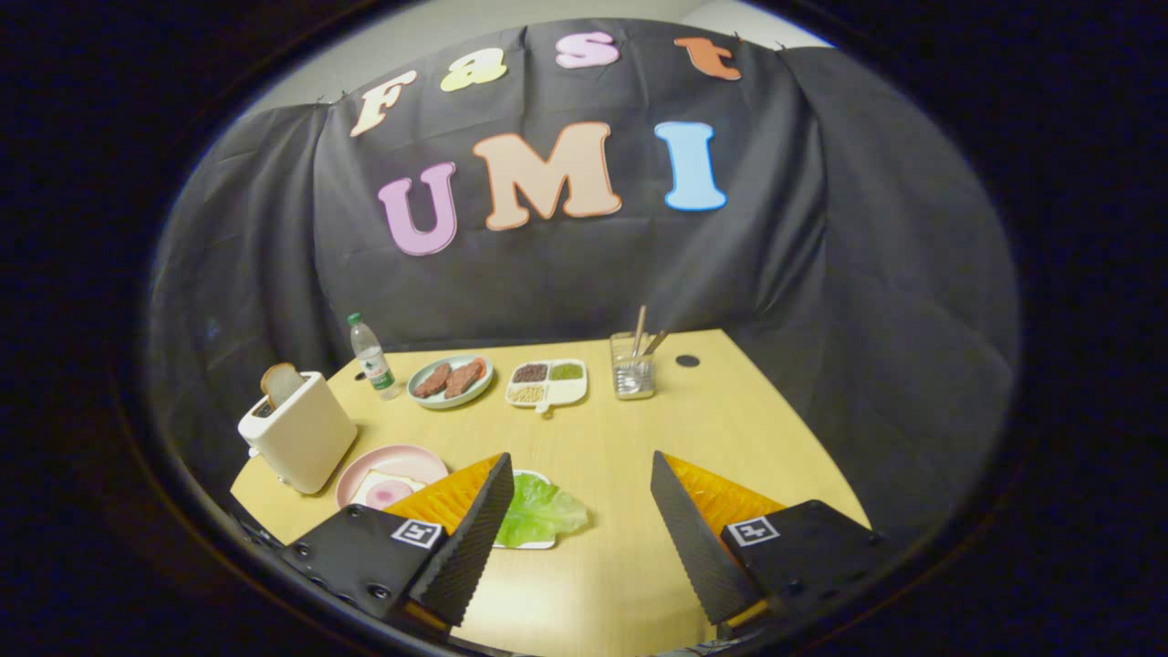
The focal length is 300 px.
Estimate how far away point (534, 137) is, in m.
0.630
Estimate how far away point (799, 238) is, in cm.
68.4
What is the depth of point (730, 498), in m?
0.092
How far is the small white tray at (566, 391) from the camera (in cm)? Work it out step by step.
Actual span ≈ 16.6 cm
Edge pixels: (507, 389), (587, 384)
Span in pixels = √((587 - 507)² + (389 - 384)²) = 80 px
Distance from the camera = focal length · actual span / span in pixels = 300 · 16.6 / 80 = 62.2 cm
